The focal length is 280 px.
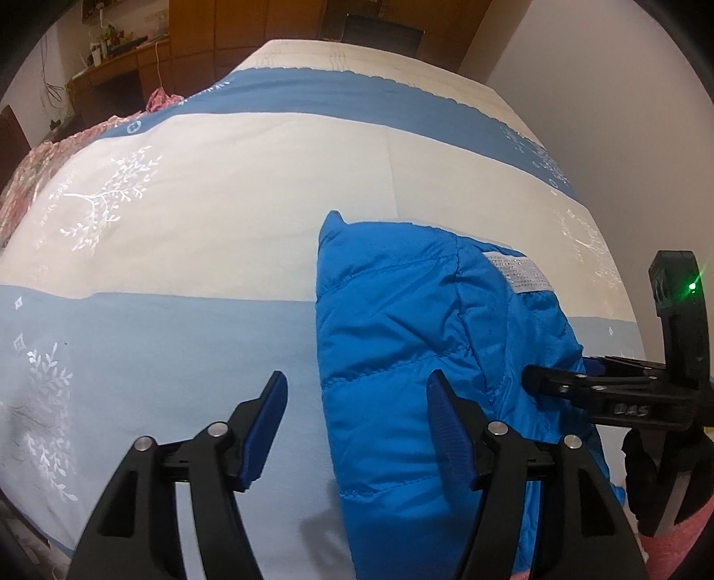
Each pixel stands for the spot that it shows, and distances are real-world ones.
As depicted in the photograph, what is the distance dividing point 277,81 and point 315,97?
124 mm

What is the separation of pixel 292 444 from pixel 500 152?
26.05 inches

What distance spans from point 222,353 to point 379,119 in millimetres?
460

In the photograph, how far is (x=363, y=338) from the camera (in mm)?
166

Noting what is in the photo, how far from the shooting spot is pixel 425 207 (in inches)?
13.36

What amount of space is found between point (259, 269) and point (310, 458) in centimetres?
17.8

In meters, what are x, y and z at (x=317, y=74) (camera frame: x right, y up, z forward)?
(-0.101, 0.547, 0.476)

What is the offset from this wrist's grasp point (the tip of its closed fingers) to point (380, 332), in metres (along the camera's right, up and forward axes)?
(0.013, 0.018, 0.035)

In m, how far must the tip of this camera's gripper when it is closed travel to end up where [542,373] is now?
0.123

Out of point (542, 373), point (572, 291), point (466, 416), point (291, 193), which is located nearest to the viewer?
point (466, 416)

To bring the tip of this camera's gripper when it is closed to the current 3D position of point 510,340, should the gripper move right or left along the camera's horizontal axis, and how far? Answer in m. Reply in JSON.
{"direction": "right", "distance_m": 0.105}

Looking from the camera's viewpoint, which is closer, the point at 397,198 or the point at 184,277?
the point at 184,277

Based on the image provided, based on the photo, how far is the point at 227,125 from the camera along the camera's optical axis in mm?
335

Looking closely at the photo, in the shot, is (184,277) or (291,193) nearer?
(184,277)

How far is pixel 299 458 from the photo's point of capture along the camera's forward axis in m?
0.193

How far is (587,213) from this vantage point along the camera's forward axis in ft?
1.742

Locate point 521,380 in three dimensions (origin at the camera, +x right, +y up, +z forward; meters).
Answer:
(0.111, -0.052, 0.160)

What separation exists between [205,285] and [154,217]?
134 millimetres

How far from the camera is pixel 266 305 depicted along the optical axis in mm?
240

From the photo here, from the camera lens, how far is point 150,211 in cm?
25.3

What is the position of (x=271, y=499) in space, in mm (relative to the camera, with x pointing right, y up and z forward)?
(-71, -158, 173)

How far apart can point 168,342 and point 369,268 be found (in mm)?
191

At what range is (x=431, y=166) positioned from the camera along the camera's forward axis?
385 mm

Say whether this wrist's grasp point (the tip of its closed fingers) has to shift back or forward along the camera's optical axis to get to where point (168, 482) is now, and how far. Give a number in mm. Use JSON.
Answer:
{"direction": "back", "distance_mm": 75}

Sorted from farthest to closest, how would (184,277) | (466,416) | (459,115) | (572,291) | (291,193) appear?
(459,115) > (572,291) > (291,193) > (184,277) > (466,416)

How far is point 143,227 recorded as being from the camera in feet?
0.798
